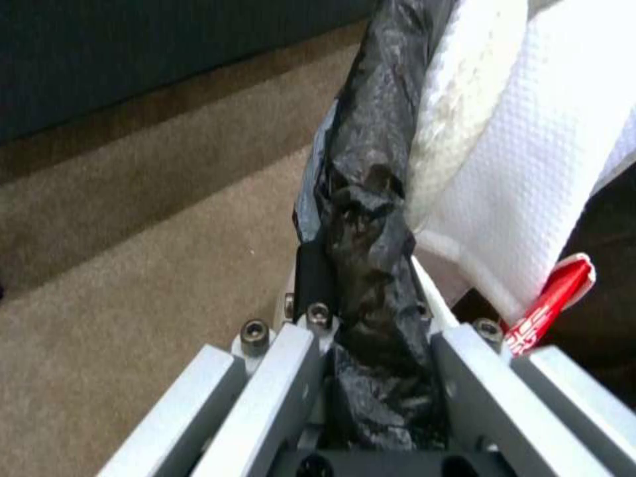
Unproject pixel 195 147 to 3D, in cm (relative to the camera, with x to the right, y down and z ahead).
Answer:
(-18.8, -10.4, 49.7)

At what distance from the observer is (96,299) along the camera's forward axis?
0.394 meters

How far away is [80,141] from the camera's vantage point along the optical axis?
46.1 centimetres

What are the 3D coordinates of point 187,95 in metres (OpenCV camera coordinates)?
(-0.212, -0.175, 0.528)

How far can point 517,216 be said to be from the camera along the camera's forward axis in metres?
0.159

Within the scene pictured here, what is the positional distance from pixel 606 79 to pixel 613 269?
11.3 centimetres

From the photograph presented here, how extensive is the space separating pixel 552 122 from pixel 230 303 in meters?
0.375

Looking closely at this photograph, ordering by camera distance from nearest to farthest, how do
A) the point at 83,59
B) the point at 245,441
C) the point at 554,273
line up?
the point at 245,441
the point at 554,273
the point at 83,59

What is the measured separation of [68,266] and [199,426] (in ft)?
1.432

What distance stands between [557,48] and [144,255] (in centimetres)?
44.5

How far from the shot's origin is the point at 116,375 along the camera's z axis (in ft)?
1.218

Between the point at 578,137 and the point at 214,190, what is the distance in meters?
0.434

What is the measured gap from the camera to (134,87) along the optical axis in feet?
0.893

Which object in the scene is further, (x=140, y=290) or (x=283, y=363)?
(x=140, y=290)

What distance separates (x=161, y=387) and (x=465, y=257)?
35.1 cm

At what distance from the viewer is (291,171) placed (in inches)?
20.44

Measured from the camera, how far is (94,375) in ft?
1.200

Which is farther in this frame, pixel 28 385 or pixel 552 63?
pixel 28 385

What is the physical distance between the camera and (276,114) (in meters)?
0.554

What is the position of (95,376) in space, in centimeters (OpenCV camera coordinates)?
(-25.4, 12.0, 36.6)

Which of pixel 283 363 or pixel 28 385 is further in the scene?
pixel 28 385

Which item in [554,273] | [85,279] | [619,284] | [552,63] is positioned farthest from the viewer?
[85,279]

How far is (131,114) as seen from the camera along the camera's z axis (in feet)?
1.619
